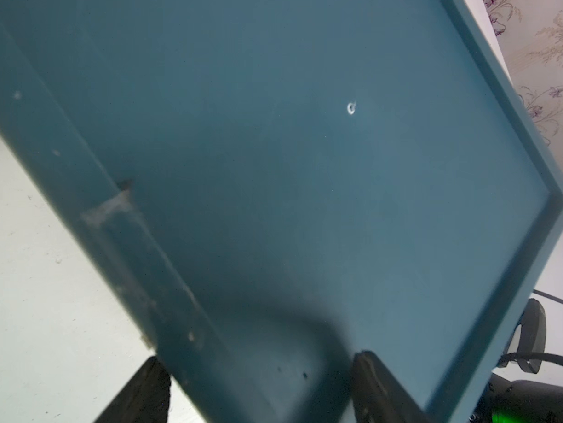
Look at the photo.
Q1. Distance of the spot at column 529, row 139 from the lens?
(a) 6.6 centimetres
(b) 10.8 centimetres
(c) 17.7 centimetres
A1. c

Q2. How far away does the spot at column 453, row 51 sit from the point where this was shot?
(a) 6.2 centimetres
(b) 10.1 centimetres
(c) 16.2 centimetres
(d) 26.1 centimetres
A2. c

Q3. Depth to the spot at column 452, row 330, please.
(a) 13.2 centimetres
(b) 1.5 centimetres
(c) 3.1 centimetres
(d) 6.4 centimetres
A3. a

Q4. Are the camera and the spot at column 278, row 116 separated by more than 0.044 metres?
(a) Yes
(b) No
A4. a

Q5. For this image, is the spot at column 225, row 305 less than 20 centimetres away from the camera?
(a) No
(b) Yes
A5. b

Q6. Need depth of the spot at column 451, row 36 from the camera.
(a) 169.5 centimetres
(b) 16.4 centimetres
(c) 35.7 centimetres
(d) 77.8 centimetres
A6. b

